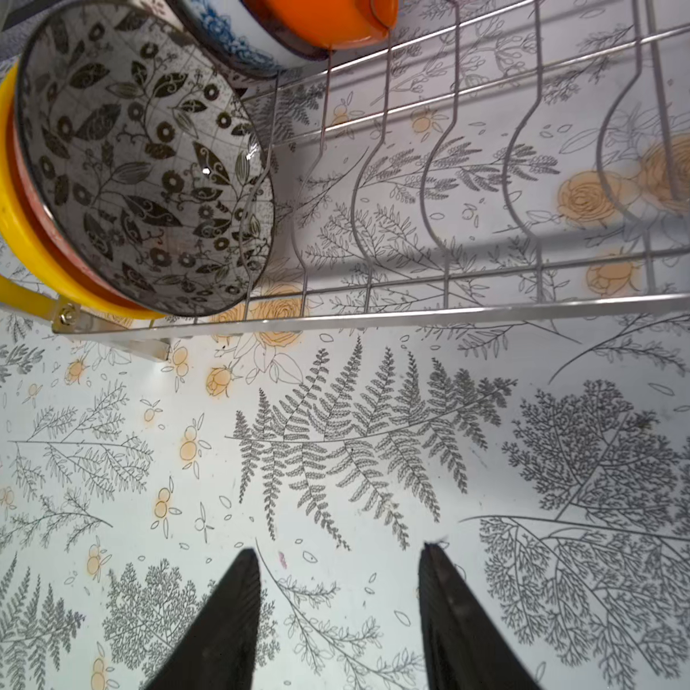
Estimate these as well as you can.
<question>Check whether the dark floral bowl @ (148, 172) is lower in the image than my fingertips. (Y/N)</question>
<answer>N.</answer>
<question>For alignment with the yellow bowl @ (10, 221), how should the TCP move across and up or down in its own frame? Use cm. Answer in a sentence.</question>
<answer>To center the yellow bowl @ (10, 221) on the tool axis, the gripper moves 12.1 cm to the left and 6.3 cm up.</answer>
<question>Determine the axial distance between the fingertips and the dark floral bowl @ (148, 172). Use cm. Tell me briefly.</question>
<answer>Roughly 15.6 cm.</answer>
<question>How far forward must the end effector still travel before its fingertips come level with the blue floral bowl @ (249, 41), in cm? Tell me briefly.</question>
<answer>About 15.9 cm.</answer>
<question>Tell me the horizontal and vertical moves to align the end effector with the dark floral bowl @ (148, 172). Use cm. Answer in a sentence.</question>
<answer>Move 10.0 cm to the left and 7.4 cm up.</answer>
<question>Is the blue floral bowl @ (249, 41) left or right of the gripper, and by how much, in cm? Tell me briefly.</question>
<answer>Just about 4.2 cm to the left.</answer>
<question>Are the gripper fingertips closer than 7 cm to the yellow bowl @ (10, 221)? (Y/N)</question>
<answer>N.</answer>
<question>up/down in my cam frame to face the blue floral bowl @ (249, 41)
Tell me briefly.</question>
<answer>Up, in the camera frame.</answer>
